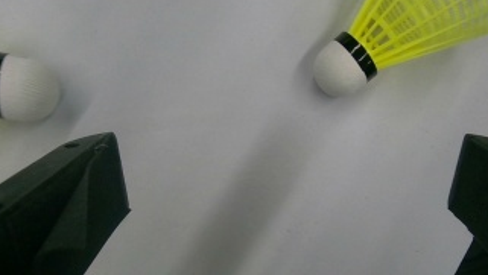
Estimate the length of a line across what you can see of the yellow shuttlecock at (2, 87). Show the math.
Actual size ≈ 2.4 cm
Edge pixels: (0, 117), (6, 55)
Size in the image = √((6 − 0)² + (117 − 55)²) = 62 px
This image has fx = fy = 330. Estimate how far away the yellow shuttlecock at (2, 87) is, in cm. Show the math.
Depth = focal length × actual size ÷ size in the image = 330 × 2.4 ÷ 62 = 12.8 cm
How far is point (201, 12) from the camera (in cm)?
15.8
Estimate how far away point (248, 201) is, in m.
0.17
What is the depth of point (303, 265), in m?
0.17
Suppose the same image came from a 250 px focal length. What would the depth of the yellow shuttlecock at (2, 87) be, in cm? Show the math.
Depth = focal length × actual size ÷ size in the image = 250 × 2.4 ÷ 62 = 9.7 cm
